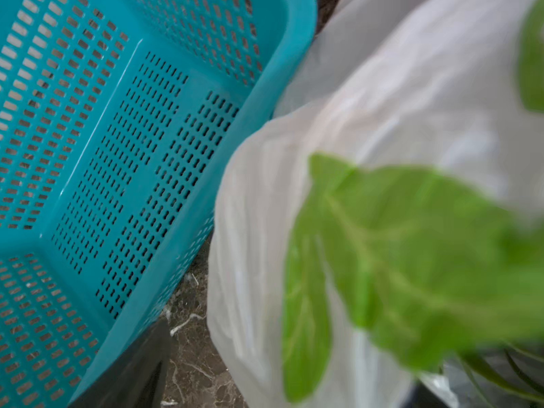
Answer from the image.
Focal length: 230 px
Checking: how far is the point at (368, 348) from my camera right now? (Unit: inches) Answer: 3.0 inches
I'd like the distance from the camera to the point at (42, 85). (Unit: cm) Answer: 21.5 centimeters
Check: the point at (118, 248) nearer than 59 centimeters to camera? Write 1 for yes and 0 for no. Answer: 1
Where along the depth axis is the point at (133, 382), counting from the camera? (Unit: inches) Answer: 2.6 inches
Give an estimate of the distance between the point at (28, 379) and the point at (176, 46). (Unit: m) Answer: 0.320 meters
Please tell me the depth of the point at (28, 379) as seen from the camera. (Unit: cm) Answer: 17.8 centimeters
